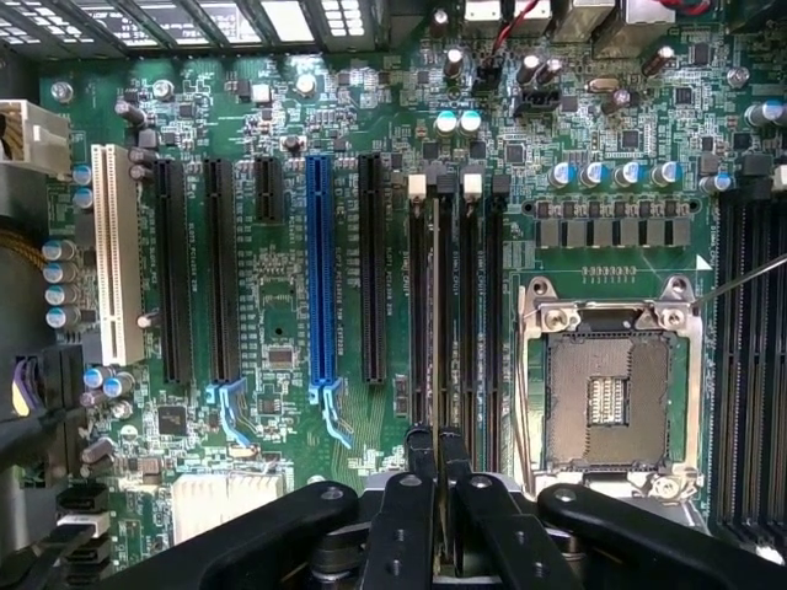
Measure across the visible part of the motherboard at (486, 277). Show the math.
True size ≈ 27.4 cm
Endpoints: (53, 308), (722, 261)
Size in pixels = √((722 - 53)² + (308 - 261)²) = 671 px
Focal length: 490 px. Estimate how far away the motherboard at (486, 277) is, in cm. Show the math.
Depth = focal length · true size / size in pixels = 490 · 27.4 / 671 = 20.0 cm
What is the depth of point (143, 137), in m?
0.195
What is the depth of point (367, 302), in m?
0.196
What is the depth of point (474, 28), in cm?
18.2
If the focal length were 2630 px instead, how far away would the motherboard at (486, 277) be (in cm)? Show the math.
Depth = focal length · true size / size in pixels = 2630 · 27.4 / 671 = 107.4 cm
